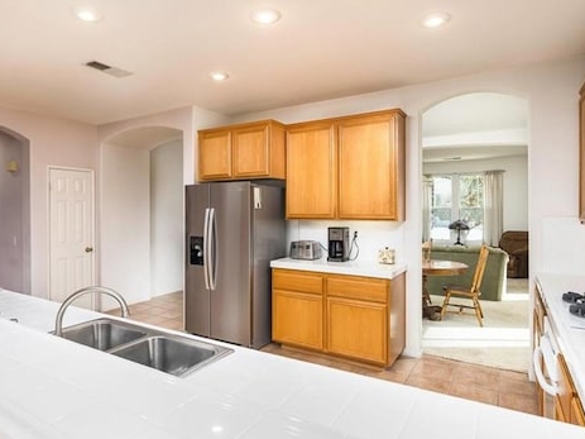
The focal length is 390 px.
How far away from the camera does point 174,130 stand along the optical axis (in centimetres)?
496

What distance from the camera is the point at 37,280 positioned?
4406mm

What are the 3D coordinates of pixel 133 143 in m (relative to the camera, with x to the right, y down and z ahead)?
(-2.32, -1.11, 5.38)

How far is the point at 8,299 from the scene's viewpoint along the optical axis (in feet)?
6.99

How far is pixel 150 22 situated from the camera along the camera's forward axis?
2312mm

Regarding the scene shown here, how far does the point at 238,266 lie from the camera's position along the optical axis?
12.7 ft

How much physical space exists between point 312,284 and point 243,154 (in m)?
1.52

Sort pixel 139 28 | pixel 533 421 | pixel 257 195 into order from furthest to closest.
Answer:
pixel 257 195 → pixel 139 28 → pixel 533 421

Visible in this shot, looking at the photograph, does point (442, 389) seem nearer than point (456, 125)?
Yes

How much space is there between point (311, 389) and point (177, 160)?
5.66 m

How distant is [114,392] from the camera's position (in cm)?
83

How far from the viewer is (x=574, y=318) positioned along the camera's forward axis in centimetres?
204

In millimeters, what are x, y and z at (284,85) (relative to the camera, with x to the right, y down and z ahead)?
(-82, -1271, 3638)

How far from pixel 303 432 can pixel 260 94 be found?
3.62 m

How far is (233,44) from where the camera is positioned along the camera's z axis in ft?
8.85

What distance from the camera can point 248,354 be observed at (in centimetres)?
132

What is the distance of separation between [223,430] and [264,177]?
3418mm

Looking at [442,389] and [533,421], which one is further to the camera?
[442,389]

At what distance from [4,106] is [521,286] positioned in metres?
8.65

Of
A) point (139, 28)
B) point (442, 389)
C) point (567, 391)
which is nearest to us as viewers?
point (567, 391)

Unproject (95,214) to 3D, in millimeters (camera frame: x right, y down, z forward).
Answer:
(-2726, -70, 5067)

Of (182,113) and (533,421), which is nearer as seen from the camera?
(533,421)

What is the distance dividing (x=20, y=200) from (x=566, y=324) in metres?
5.26
